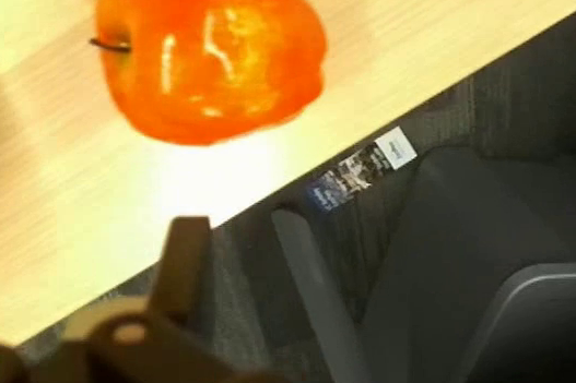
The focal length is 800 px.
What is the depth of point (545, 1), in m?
0.376
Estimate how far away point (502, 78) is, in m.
1.533
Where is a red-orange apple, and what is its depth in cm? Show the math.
Location: (210, 39)
Edge pixels: (94, 35), (325, 52)
Span in the image = √((325 − 94)² + (52 − 35)²) = 232 px
Actual span ≈ 8.2 cm
Depth = focal length × actual span / span in the image = 800 × 8.2 / 232 = 28.3 cm
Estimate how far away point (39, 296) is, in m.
0.404
